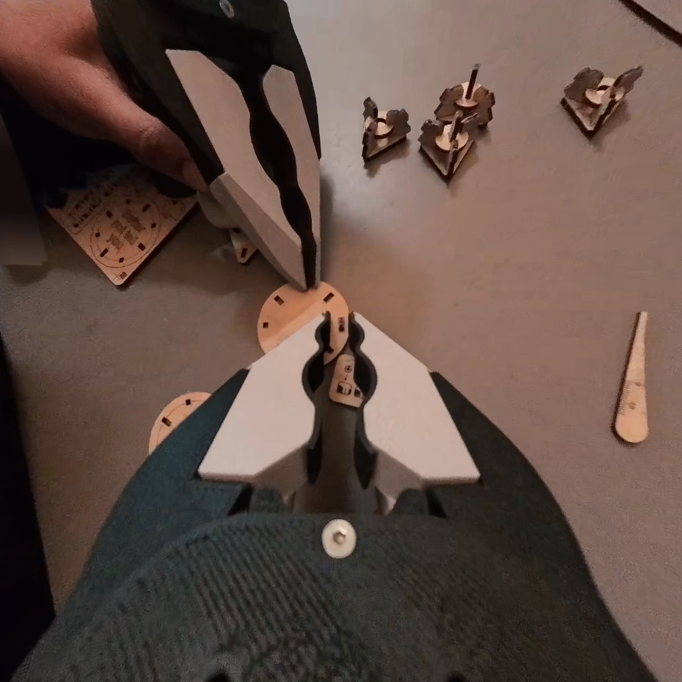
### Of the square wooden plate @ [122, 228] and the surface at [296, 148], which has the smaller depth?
The surface at [296, 148] is closer.

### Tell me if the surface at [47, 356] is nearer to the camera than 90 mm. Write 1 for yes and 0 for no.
0

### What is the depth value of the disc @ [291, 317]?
The disc @ [291, 317] sits about 16.1 cm away.

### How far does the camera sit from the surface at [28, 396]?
The depth is 17.9 cm.

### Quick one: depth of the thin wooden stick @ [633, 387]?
The camera is 12.7 cm from the thin wooden stick @ [633, 387].

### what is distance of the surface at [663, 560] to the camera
It's 11.6 cm away.

